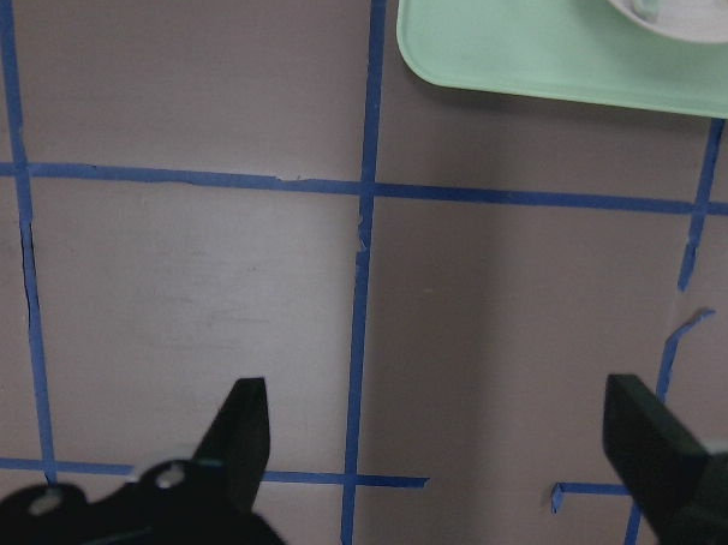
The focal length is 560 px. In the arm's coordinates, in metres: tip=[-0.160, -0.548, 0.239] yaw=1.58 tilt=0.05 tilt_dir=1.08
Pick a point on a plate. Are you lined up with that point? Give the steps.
Plate: at (698, 11)
Where the gripper would land: (402, 229)
Gap right in the image ≈ 0.196 m
Gap up in the image ≈ 0.141 m
Image right, in the arm's axes = (cos(yaw), sin(yaw)) = (cos(1.58), sin(1.58)) = (-0.009, 1.000)
Image up, in the arm's axes = (-sin(yaw), cos(yaw)) = (-1.000, -0.009)
Move = gap right × image right + gap up × image up = 0.196 × (-0.009, 1.000) + 0.141 × (-1.000, -0.009) = (-0.143, 0.195) m
Target = tip + move = (-0.160, -0.548) + (-0.143, 0.195) = (-0.303, -0.353) m
Length of the move = √((-0.143)² + 0.195²) = 0.242 m
Lined up (within 0.02 m)? 0.242 ≥ 0.02, so no
